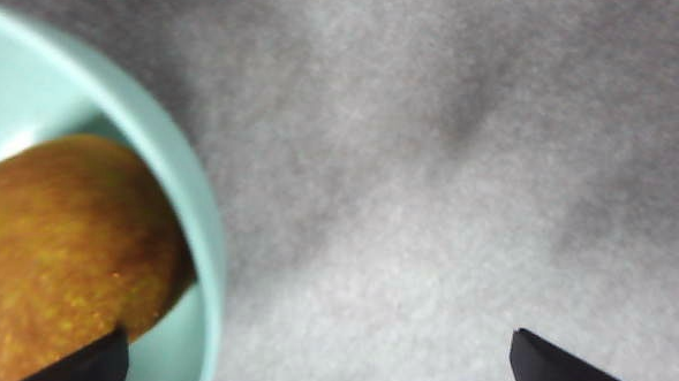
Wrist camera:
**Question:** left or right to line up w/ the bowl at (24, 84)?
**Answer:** left

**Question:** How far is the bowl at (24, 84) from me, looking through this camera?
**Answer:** The bowl at (24, 84) sits about 14.2 cm away.

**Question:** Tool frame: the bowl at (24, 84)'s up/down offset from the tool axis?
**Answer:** Looks like 5.6 cm up.

